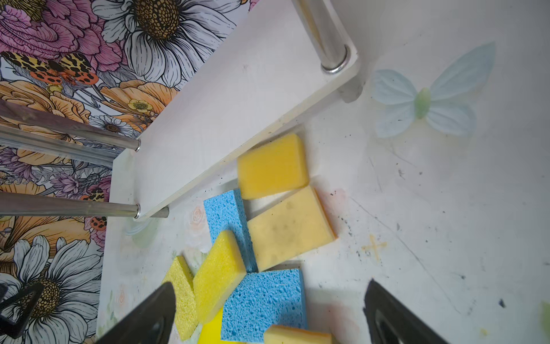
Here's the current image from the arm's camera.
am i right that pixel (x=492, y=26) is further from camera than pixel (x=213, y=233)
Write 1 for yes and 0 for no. 0
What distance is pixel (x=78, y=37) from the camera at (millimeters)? Around 397 millimetres.
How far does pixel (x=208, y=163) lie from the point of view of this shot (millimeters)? Around 304 millimetres.
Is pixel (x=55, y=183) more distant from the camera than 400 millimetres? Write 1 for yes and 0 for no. 1
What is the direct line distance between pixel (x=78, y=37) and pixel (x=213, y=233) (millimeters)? Around 472 millimetres.
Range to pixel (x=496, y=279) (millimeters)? Around 164 millimetres.
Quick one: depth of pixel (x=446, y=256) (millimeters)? Around 183 millimetres.
